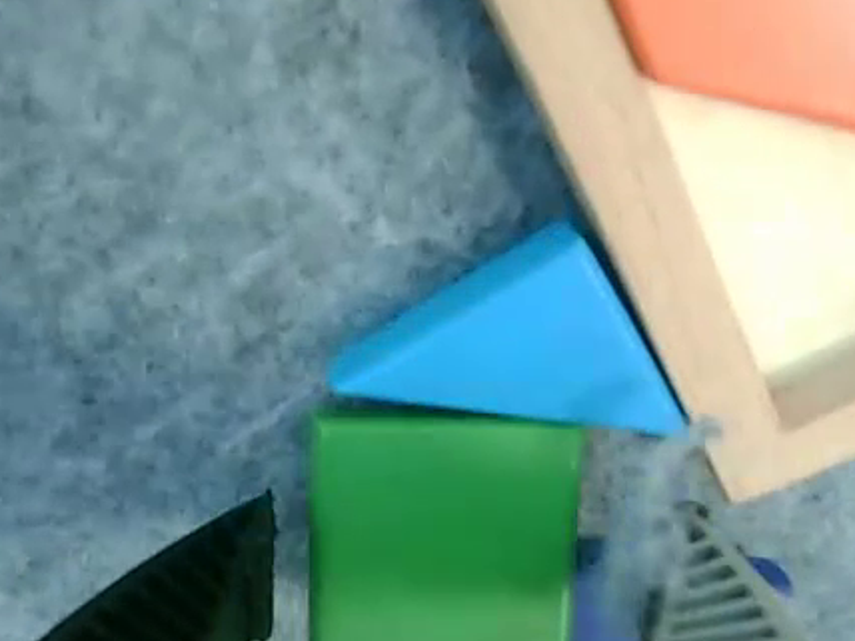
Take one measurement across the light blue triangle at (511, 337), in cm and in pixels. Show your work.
True size ≈ 2.2 cm
Endpoints: (503, 413), (523, 241)
Size in pixels = √((523 - 503)² + (413 - 241)²) = 173 px
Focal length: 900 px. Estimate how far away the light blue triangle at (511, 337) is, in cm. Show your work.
Distance from the camera = focal length · true size / size in pixels = 900 · 2.2 / 173 = 11.4 cm
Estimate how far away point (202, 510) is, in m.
0.13
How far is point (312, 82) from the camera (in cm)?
9.9
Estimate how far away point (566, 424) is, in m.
0.12
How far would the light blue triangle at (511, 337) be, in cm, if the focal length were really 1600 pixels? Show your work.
Distance from the camera = focal length · true size / size in pixels = 1600 · 2.2 / 173 = 20.3 cm
